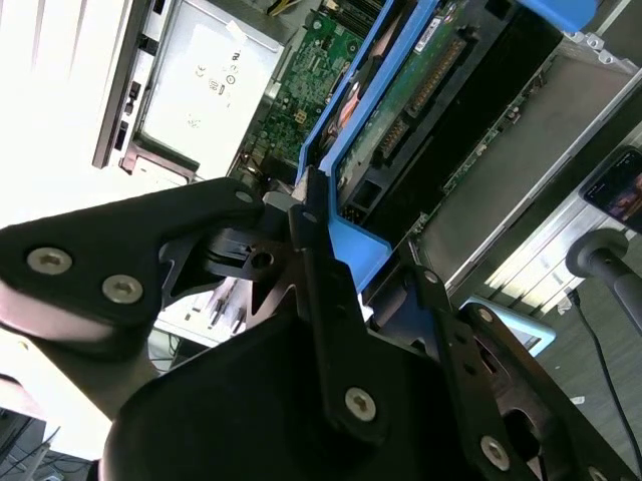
camera range to point (x=396, y=256):
134 mm
farther item, point (x=246, y=266) vs point (x=103, y=288):
point (x=246, y=266)
point (x=19, y=343) camera depth:
62 mm
